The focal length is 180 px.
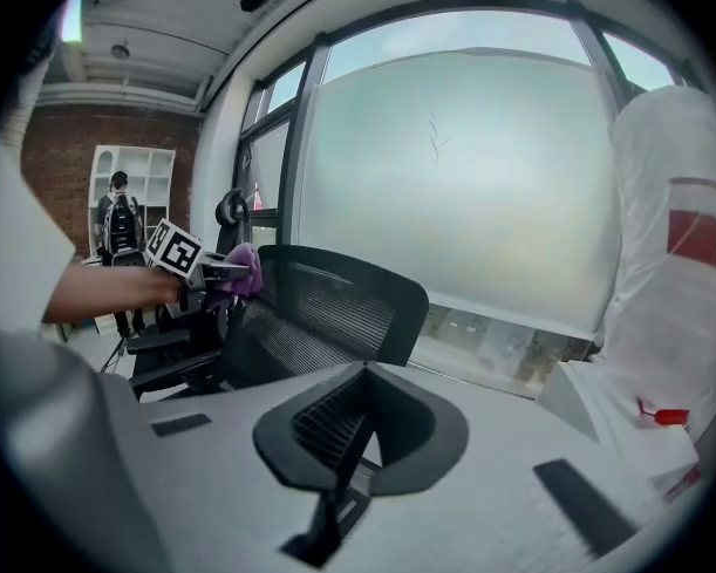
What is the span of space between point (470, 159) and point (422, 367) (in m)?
0.920

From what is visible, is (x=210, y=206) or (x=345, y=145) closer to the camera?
(x=345, y=145)

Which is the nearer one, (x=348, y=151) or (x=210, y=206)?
(x=348, y=151)

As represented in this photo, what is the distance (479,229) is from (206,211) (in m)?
1.984

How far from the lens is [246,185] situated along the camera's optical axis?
4.591ft

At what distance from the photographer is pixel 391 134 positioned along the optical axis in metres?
0.641

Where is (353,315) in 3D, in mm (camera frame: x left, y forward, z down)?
(7, 268, 45)

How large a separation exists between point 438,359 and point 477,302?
333 millimetres

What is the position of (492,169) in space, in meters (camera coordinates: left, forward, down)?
(-0.497, 0.476, -0.431)

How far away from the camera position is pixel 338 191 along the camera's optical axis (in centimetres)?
86.4

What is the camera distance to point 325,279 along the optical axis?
0.318m

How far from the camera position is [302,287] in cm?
34.8

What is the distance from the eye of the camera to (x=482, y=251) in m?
0.571

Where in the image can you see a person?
(122,233)

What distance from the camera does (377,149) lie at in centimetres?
69.5

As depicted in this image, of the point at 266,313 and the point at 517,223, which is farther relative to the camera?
the point at 517,223

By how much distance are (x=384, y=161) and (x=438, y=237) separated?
1.407 ft

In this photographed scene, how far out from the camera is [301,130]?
83.4 cm
